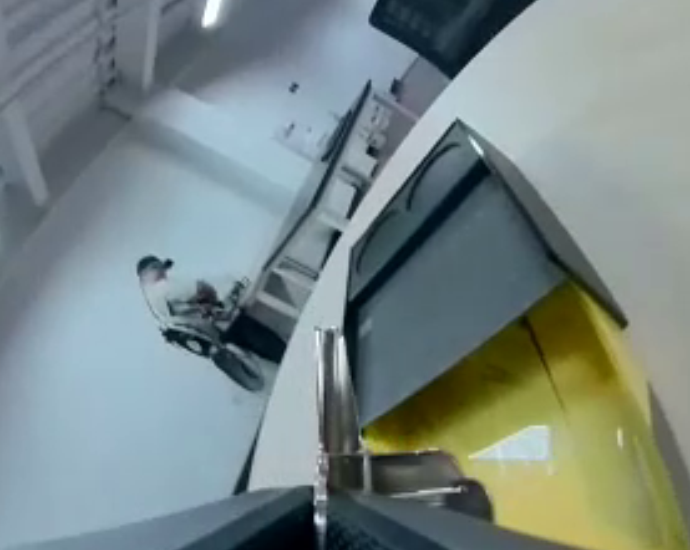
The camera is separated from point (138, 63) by 2978 mm.
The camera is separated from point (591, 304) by 183 mm.
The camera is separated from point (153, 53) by 2974 mm.
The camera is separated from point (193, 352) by 2546 mm.
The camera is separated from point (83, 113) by 2962 mm.
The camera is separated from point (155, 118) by 3282 mm.
